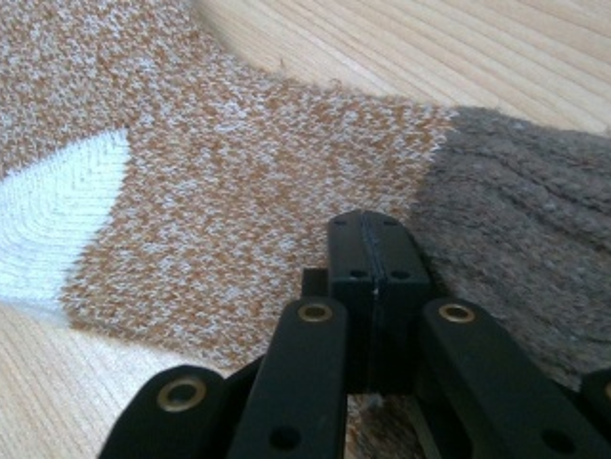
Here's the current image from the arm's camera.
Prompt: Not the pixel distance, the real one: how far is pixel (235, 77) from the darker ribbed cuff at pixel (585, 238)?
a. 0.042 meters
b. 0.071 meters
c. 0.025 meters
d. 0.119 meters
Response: d.

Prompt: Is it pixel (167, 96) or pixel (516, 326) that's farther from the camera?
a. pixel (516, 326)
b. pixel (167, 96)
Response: b.

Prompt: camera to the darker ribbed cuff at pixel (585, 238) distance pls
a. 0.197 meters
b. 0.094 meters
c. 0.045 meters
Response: b.

